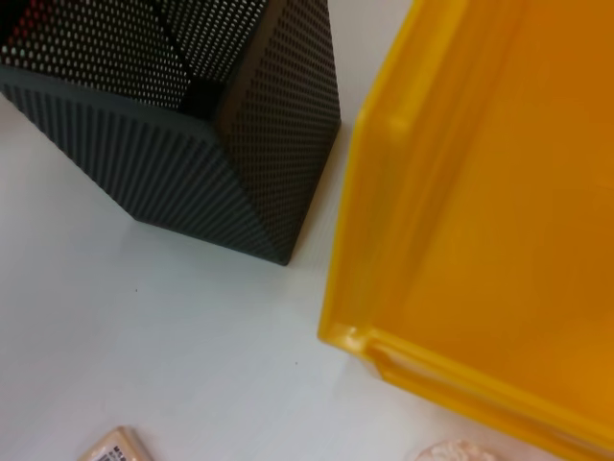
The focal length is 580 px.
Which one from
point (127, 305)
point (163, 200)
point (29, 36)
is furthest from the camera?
point (127, 305)

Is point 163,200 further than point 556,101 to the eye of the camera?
No

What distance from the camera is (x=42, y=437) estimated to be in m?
0.217

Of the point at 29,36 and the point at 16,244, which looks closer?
the point at 29,36

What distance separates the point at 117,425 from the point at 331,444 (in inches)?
3.11

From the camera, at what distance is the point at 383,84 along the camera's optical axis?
11.6cm

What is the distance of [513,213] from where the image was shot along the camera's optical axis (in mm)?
227

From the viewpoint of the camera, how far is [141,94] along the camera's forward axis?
222 millimetres

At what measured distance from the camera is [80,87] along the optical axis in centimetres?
14.2

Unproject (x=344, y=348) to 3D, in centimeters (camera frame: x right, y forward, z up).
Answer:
(0.9, 16.0, -3.2)

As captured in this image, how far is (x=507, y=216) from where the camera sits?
22.6cm

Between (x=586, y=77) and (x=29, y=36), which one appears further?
(x=586, y=77)

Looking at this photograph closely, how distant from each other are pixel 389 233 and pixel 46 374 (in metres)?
0.156

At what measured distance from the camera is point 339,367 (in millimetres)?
214

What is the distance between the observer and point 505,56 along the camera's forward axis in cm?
24.8

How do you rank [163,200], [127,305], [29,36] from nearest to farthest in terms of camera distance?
[29,36] < [163,200] < [127,305]

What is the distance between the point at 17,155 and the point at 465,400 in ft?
0.706

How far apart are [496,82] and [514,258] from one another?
3.04 inches

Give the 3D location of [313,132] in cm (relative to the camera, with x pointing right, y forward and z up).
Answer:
(0.0, 21.0, 3.6)

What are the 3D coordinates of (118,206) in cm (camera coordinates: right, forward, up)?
(-8.3, 24.8, 1.1)

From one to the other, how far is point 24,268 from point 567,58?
24.4cm

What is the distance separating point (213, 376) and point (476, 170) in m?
0.131

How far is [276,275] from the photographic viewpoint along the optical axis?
0.229 meters
